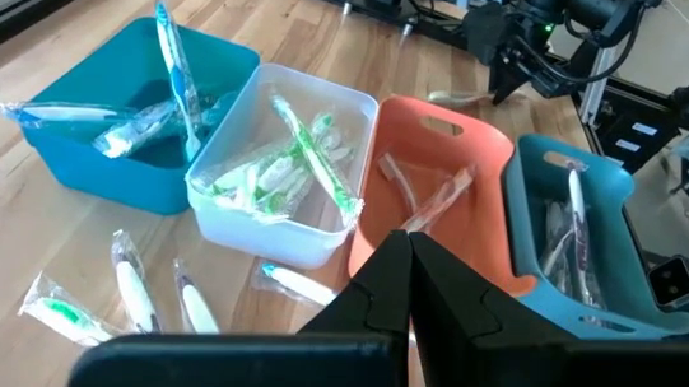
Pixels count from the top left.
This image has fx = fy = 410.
- The spot at pixel (264, 297) — depth?
- Around 12.7 inches
- Compute the depth of the spot at pixel (558, 40) in camera coordinates.
- Around 29.4 inches
- how far is it the spot at pixel (97, 177) to the spot at pixel (558, 40)
- Around 30.7 inches
- Find the depth of the spot at pixel (557, 121).
- Around 24.3 inches
- How far away from the viewer does the spot at pixel (156, 119) sit?
- Around 13.7 inches
- From the camera, how far is the spot at pixel (97, 177)?
- Around 12.6 inches
